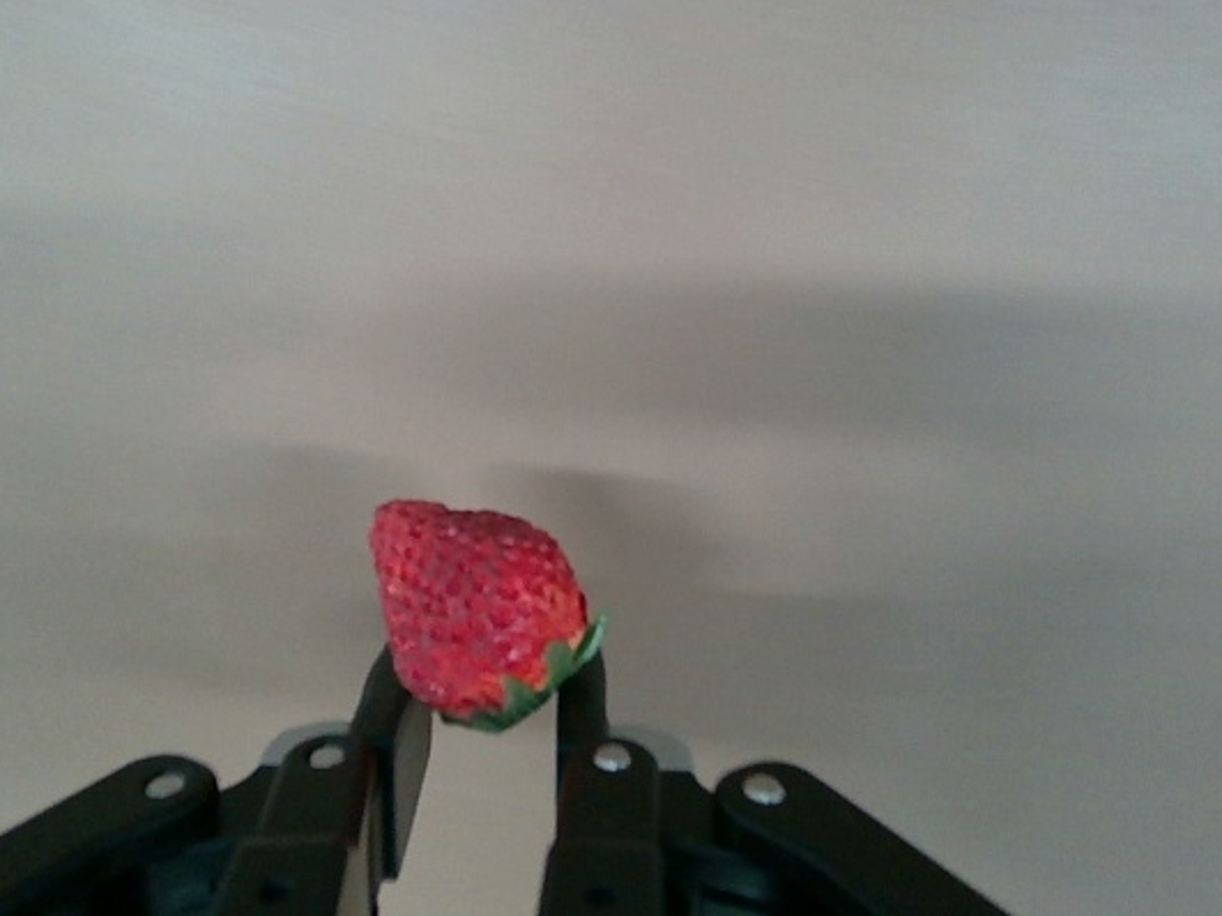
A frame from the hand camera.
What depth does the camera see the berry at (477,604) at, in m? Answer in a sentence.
Looking through the camera, the berry at (477,604) is about 0.136 m away.
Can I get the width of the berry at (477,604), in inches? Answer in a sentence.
Measured across, the berry at (477,604) comes to 1.2 in.
